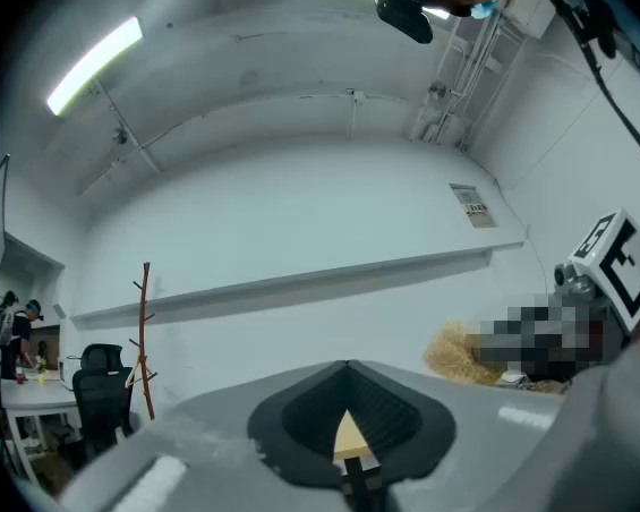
Q1. From where the camera stands, is the spot at (x=199, y=224) or the spot at (x=283, y=316) closer?
A1. The spot at (x=283, y=316)

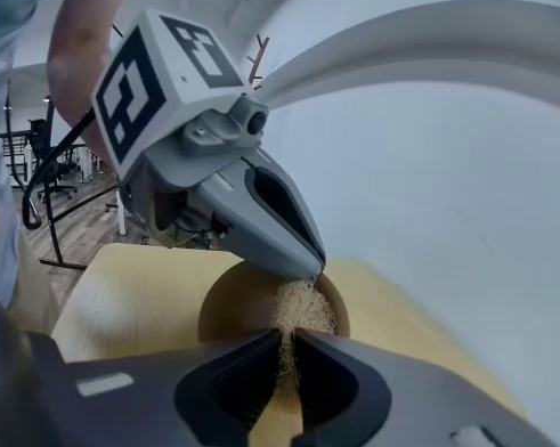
Q2. From where the camera stands, is the spot at (x=428, y=341) or the spot at (x=307, y=100) closer?
A2. The spot at (x=428, y=341)

